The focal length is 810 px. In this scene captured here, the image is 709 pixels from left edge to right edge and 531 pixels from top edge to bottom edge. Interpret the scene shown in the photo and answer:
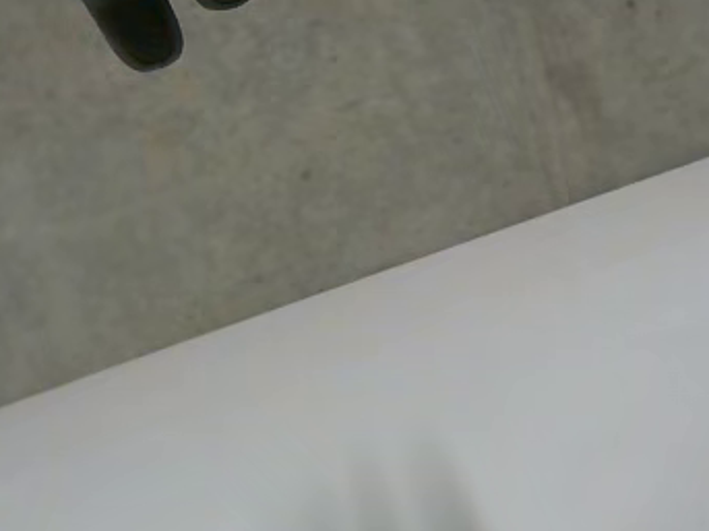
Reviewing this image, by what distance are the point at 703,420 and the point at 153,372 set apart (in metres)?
0.448

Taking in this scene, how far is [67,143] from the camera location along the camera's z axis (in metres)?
0.666

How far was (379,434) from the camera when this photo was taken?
0.451 metres

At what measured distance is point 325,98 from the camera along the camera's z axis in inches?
26.44

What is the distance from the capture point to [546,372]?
44.6 centimetres

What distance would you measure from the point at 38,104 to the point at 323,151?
218mm

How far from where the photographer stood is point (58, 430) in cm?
62.3

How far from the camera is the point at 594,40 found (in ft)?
2.216

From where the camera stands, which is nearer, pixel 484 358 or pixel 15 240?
pixel 484 358

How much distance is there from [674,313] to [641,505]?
17.0cm

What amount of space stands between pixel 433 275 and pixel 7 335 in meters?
0.350

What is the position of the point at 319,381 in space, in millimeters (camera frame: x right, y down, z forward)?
(-22, 76, 545)

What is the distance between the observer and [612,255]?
569mm

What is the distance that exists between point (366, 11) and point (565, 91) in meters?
0.182

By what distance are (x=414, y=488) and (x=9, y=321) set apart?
0.441 meters

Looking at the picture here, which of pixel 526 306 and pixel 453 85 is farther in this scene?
pixel 453 85

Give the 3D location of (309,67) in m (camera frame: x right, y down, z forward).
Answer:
(-0.035, -0.160, 0.664)

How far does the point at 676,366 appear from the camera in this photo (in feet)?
1.312

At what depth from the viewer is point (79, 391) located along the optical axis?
688 millimetres

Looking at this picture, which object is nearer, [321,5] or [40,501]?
[40,501]

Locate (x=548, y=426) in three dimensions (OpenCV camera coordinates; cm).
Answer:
(9.7, 8.0, 39.5)
